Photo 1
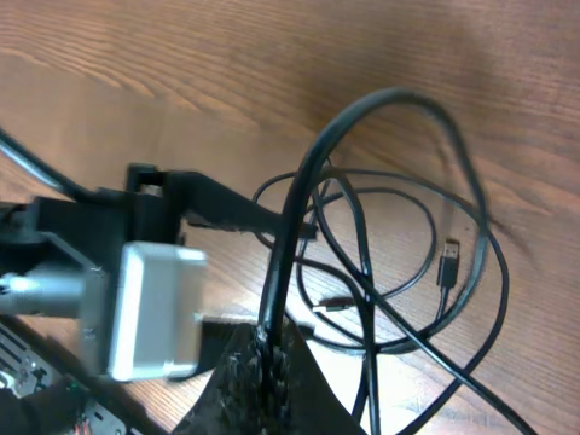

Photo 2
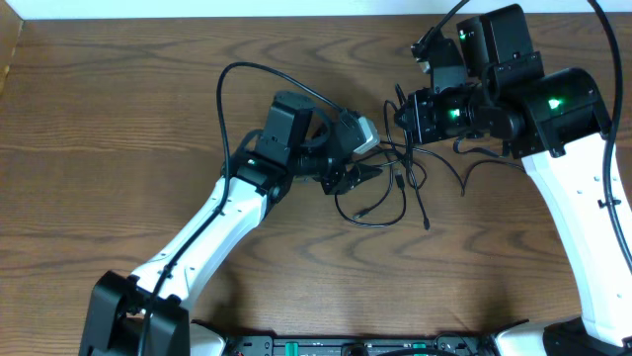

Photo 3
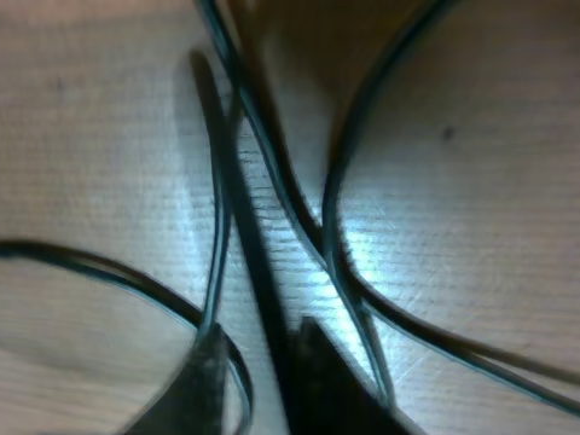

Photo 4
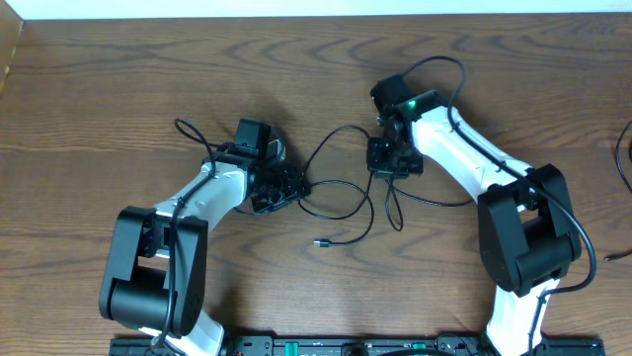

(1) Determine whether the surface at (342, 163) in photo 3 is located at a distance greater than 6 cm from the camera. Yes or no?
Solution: Yes.
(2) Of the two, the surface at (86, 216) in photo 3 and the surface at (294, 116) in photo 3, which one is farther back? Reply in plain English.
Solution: In terms of distance to the camera, between the surface at (86, 216) in photo 3 and the surface at (294, 116) in photo 3 the larger belongs to the surface at (86, 216) in photo 3.
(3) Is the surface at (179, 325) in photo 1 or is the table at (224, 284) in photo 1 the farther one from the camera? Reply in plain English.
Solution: Of the pair the surface at (179, 325) in photo 1 and the table at (224, 284) in photo 1, the one farther out is the table at (224, 284) in photo 1.
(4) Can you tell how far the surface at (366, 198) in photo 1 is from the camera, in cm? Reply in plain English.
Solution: The surface at (366, 198) in photo 1 has a depth from the camera of 39.7 cm.
